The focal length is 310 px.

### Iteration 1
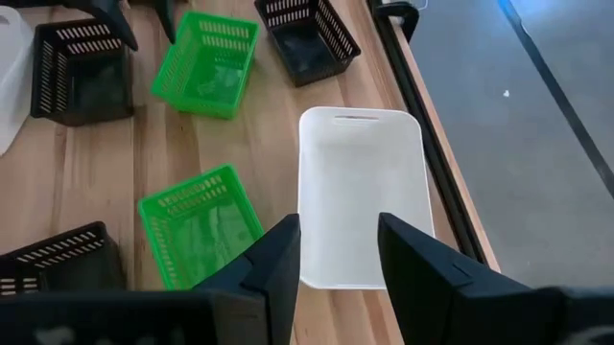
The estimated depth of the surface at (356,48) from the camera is 46.3 cm.
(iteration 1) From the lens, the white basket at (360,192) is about 42.5 cm away.

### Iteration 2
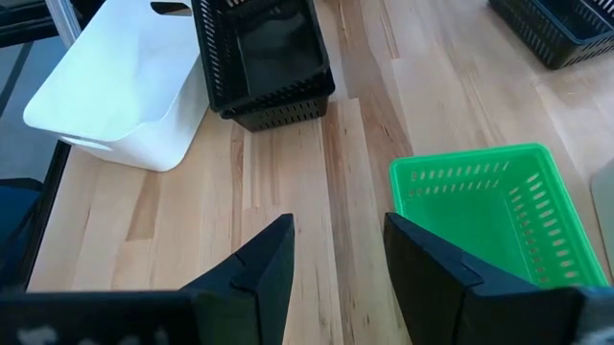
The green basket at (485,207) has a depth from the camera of 27.4 cm.
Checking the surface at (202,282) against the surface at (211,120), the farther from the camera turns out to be the surface at (211,120).
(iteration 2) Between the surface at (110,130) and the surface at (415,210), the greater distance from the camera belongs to the surface at (110,130).
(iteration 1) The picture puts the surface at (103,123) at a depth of 44.1 cm.

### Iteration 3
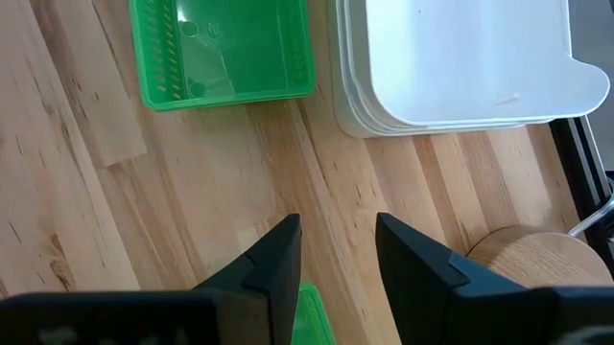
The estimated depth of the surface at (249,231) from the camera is 27.0 cm.
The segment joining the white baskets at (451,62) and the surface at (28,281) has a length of 40.0 cm.
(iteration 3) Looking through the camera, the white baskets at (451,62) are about 28.2 cm away.
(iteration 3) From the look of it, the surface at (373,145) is 28.6 cm from the camera.
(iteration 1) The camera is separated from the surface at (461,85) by 164.5 cm.
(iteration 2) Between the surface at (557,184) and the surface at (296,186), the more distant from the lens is the surface at (296,186).
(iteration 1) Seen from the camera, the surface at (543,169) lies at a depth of 148.7 cm.
